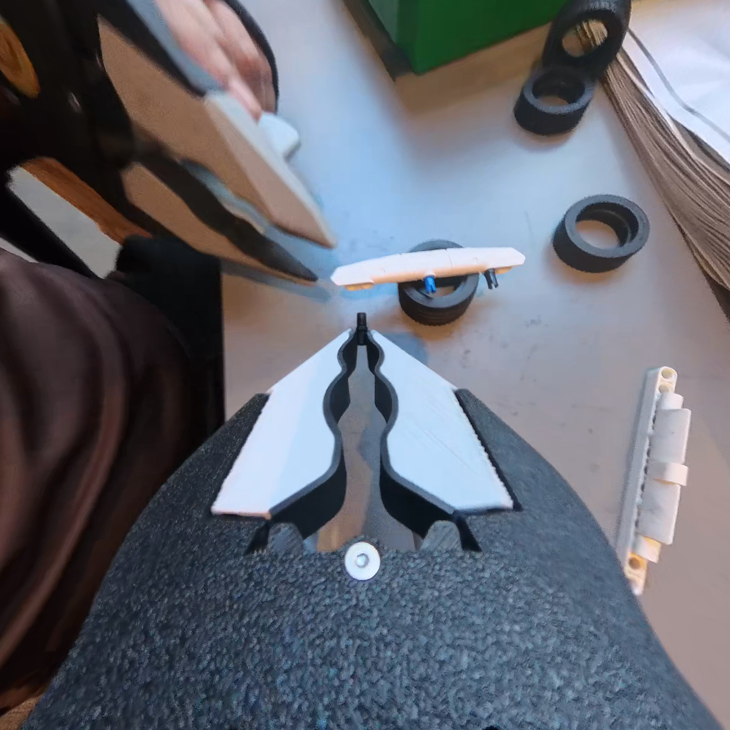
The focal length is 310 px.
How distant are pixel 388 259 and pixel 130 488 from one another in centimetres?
23.3

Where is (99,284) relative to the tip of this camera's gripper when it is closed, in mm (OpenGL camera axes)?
(-225, 54, -107)

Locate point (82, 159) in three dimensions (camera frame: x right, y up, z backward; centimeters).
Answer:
(-13.3, 9.6, -14.4)

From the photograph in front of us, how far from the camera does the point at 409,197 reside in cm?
20.6

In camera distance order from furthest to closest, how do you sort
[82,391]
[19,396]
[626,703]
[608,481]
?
1. [82,391]
2. [19,396]
3. [608,481]
4. [626,703]

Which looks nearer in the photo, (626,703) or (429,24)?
(626,703)

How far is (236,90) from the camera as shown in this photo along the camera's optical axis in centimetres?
12.9

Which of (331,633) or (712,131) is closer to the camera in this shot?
(331,633)

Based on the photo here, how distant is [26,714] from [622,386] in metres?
0.561

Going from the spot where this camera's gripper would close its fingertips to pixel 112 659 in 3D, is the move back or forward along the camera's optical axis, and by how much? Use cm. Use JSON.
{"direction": "back", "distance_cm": 11.1}

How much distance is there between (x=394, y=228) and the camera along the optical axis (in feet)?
0.659

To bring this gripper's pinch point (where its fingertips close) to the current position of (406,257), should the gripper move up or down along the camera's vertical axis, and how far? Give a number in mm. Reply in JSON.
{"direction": "up", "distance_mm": 42}

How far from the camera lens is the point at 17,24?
11.1cm

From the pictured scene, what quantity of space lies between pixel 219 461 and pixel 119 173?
0.154 metres

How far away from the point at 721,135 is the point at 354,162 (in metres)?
0.201

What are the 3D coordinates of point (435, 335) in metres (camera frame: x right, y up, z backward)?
(0.041, 0.017, -0.178)

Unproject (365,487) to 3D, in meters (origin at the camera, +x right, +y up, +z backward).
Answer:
(0.000, -0.064, -0.160)

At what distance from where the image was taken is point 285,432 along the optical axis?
3.22 inches

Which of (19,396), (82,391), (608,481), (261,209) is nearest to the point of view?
(261,209)

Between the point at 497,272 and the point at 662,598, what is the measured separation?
16.3 centimetres

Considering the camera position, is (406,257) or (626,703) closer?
(626,703)

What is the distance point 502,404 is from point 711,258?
13.5 cm

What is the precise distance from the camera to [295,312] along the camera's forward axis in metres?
0.194

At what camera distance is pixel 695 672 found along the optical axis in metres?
0.124

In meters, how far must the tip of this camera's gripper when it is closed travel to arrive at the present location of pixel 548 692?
0.129

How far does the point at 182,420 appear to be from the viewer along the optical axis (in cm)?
25.8

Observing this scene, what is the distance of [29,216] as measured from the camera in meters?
0.392
